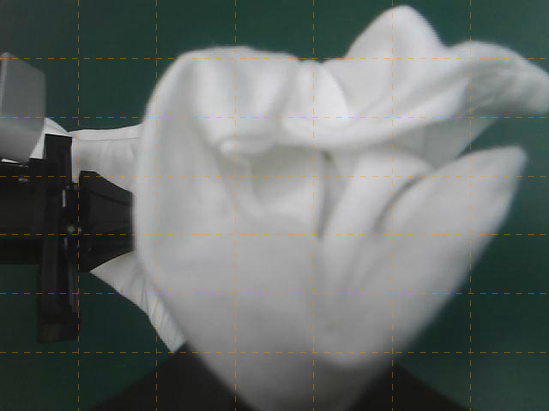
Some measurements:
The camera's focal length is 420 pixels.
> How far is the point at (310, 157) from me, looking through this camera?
133 millimetres
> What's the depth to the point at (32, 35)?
517 millimetres
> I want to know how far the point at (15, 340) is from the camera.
453 millimetres
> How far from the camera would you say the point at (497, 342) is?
201 millimetres
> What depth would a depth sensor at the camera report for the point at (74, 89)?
442 millimetres
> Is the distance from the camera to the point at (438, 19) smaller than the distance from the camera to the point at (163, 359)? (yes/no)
Yes
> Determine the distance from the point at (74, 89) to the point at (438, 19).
362 millimetres
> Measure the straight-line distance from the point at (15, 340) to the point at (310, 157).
462 millimetres
